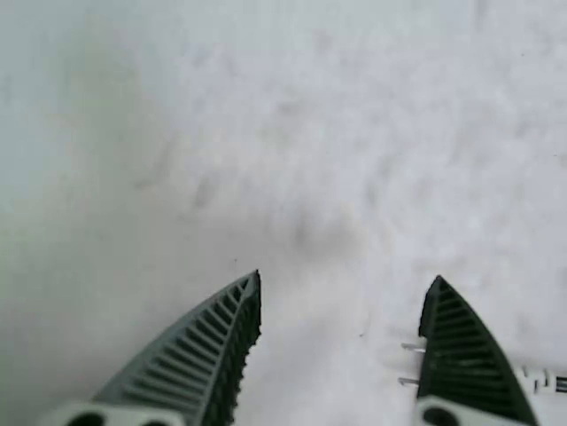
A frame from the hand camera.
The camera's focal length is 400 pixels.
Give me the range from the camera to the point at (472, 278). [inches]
~5.5in
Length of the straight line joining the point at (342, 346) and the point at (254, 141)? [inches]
~3.2in
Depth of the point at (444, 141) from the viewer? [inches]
~5.7in
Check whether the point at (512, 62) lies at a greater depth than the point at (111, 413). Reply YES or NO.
YES
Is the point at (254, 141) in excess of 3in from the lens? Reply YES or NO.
YES
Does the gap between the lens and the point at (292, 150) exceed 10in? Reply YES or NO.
NO
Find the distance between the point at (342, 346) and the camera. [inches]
~5.6in
